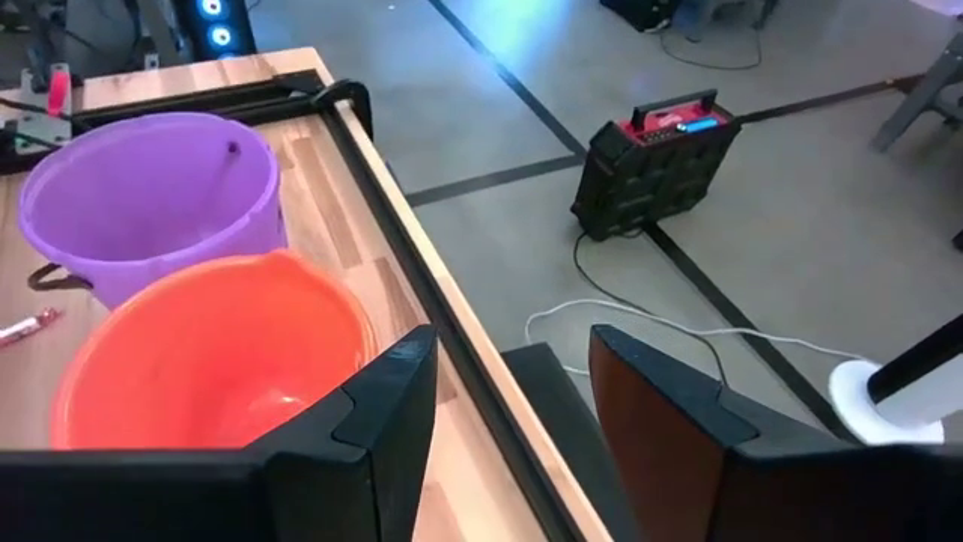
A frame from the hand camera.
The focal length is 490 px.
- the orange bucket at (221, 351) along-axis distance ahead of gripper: 20.7 centimeters
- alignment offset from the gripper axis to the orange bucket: left: 19.4 centimeters / down: 12.2 centimeters
